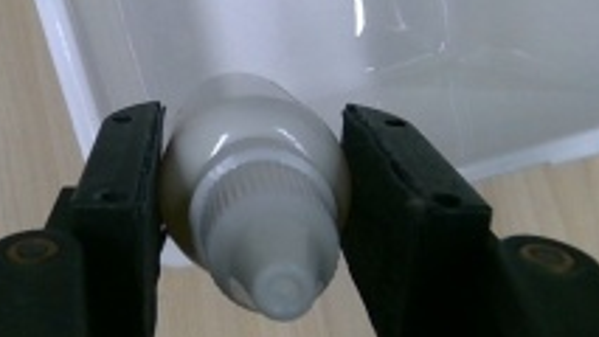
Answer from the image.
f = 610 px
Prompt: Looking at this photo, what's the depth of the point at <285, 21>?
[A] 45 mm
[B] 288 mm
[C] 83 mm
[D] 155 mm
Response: B

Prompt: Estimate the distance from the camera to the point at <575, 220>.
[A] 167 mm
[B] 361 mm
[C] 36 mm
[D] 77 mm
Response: B

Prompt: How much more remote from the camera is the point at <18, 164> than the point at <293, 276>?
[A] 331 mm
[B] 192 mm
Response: B

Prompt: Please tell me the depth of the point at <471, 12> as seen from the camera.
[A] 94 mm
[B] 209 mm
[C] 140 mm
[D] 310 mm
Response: D

